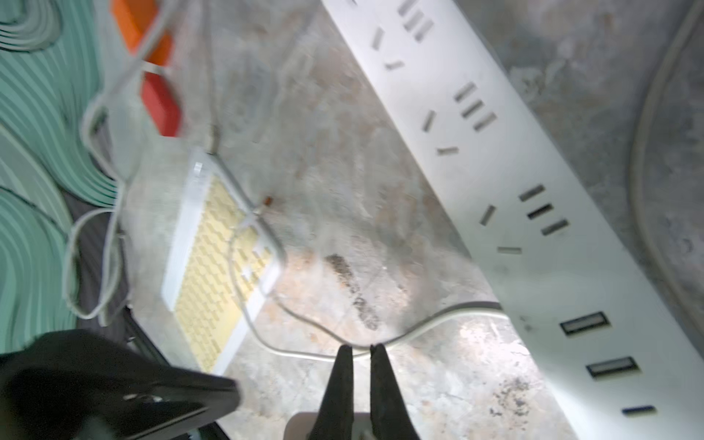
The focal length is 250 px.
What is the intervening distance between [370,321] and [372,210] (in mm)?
67

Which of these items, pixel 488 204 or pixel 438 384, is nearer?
pixel 488 204

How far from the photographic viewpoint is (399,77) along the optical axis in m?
0.097

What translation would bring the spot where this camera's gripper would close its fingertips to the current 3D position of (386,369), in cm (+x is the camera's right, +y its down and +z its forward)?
(0.9, -0.3, -1.2)

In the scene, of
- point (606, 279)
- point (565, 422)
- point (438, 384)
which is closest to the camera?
point (606, 279)

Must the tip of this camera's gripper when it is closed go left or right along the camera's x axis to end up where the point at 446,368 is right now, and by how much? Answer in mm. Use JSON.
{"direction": "right", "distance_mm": 48}

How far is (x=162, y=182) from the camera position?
0.939 feet

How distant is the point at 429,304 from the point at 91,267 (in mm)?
621

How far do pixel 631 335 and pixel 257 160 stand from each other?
0.685 feet

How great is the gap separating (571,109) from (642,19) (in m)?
0.028

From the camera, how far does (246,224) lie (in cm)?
20.7

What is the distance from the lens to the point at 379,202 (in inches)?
5.47

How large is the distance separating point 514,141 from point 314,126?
0.110 meters

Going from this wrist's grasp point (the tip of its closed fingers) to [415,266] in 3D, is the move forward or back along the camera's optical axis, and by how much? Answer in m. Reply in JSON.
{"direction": "forward", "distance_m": 0.040}

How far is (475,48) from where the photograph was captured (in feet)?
0.292

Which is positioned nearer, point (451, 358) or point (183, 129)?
point (451, 358)

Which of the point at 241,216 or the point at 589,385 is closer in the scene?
the point at 589,385

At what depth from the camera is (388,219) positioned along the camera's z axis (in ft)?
0.453

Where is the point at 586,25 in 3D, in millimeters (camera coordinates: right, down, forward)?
(79, -62, 86)

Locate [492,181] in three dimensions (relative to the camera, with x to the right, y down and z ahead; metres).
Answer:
(0.048, -0.012, 0.088)

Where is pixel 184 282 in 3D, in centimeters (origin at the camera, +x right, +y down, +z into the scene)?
(-20.9, 7.3, 29.6)

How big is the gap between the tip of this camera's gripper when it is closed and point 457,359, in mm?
67

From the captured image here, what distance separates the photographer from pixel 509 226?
0.087 m

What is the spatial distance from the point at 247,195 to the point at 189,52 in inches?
4.92

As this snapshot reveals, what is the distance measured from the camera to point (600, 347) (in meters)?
0.080

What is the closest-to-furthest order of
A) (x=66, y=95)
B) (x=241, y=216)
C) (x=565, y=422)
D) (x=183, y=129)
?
(x=565, y=422) → (x=241, y=216) → (x=183, y=129) → (x=66, y=95)

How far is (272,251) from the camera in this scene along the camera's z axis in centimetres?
19.5
